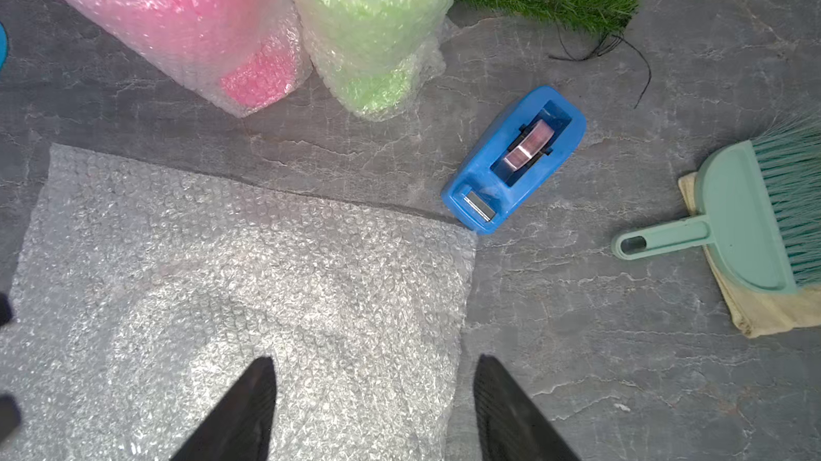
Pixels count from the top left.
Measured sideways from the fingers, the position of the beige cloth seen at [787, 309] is 33.9 centimeters to the right.
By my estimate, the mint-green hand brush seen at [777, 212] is 29.2 centimeters from the camera.
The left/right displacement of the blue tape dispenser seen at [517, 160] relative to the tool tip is 10.9 centimeters to the right.
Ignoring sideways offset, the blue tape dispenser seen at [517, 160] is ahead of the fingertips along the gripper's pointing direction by 18.5 centimeters.
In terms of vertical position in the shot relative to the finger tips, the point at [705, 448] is further down.
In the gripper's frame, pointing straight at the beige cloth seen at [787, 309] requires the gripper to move down.
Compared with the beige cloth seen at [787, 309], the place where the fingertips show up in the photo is lower.
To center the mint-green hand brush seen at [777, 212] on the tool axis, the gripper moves 33.7 centimeters to the right and 6.4 centimeters down.
